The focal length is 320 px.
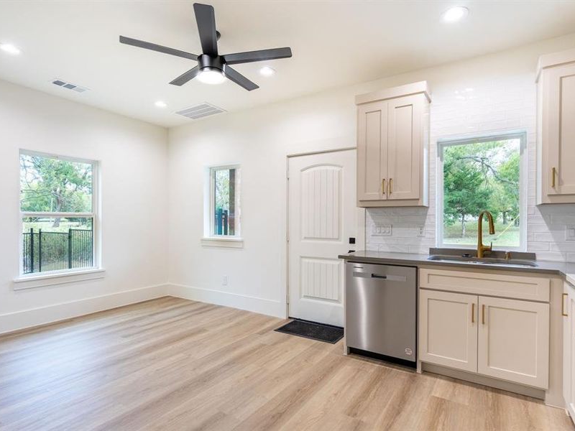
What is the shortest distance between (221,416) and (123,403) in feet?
2.31

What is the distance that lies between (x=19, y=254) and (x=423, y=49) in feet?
15.6

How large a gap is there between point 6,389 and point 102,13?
9.37 feet

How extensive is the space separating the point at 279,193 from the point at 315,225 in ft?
2.14

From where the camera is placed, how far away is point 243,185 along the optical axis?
14.8 ft

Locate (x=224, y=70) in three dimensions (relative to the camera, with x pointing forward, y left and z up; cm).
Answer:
(253, 49, 114)

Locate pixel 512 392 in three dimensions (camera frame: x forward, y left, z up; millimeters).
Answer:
(2306, -1626, -1277)

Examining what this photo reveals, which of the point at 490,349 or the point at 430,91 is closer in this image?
the point at 490,349

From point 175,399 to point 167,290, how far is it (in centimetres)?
325

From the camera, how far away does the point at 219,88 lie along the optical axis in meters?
3.77

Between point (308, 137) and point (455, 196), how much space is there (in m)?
1.78

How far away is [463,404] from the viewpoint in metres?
2.17

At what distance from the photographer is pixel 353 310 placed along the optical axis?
291 cm

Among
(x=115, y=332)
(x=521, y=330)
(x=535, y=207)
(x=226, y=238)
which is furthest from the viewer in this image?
(x=226, y=238)

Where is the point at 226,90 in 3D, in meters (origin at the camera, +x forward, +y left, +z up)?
(3.80, 0.72, 1.47)

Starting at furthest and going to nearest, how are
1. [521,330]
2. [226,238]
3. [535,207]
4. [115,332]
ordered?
1. [226,238]
2. [115,332]
3. [535,207]
4. [521,330]

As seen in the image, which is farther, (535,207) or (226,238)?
(226,238)

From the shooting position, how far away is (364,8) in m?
2.31

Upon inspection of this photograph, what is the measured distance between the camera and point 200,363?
111 inches

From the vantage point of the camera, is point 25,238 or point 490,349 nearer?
point 490,349

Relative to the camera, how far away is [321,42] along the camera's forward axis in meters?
2.75

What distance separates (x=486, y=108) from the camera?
2886 millimetres

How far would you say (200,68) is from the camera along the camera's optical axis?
2499 millimetres
